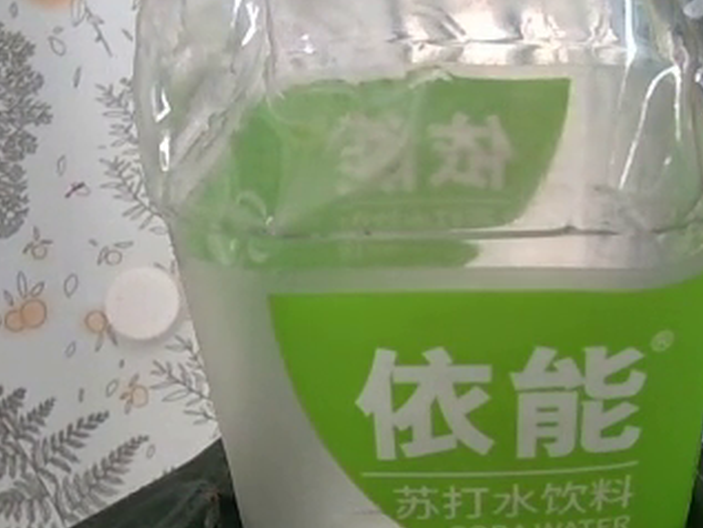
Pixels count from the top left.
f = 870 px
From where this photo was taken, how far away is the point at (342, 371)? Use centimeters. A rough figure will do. It's roughly 8 cm from the lens.
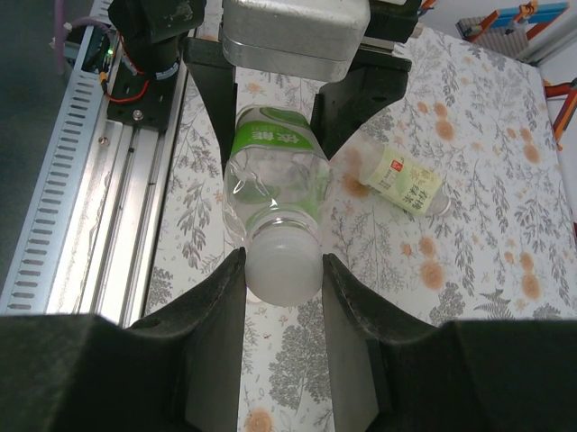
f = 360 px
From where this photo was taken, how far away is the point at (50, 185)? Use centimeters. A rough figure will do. It's roughly 39 cm from the lens.
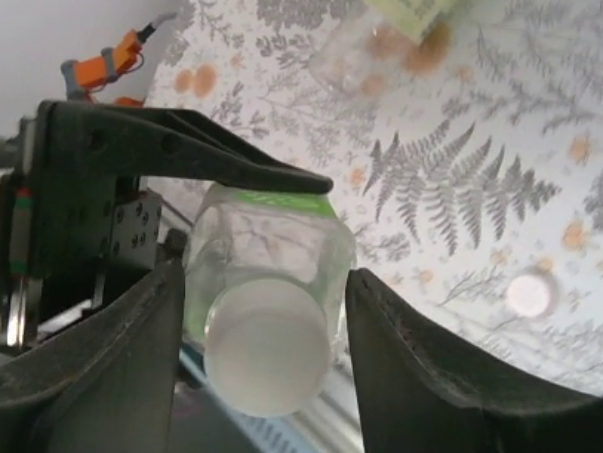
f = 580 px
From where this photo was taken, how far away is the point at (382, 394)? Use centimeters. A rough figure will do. It's roughly 10 cm from the lens.
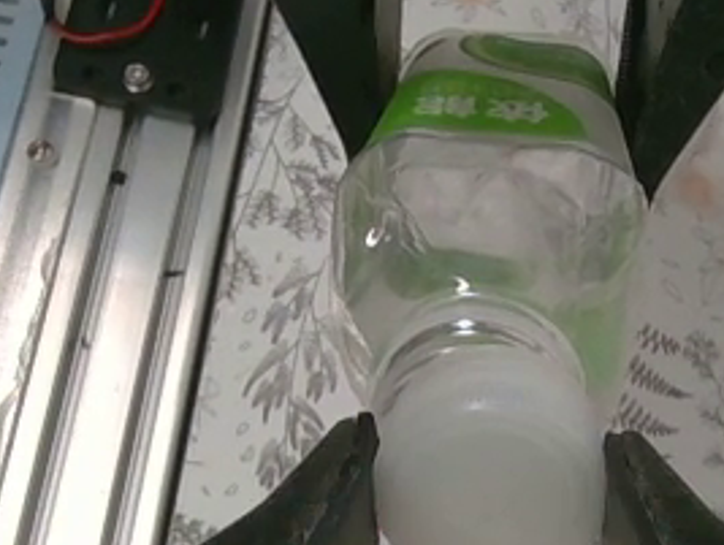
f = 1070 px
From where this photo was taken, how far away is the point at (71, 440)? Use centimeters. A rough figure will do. It's roughly 43 cm from the lens.
